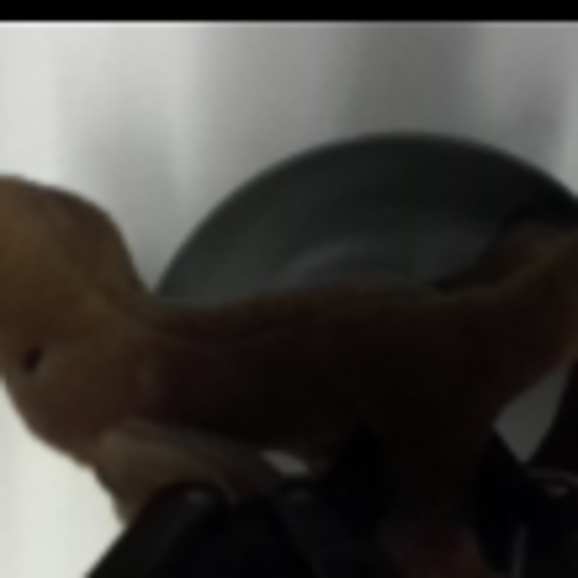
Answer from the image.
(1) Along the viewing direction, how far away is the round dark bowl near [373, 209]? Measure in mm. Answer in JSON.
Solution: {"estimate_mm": 232}
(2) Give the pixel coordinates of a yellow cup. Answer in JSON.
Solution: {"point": null}
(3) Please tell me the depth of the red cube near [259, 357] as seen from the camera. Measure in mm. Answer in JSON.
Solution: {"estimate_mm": null}
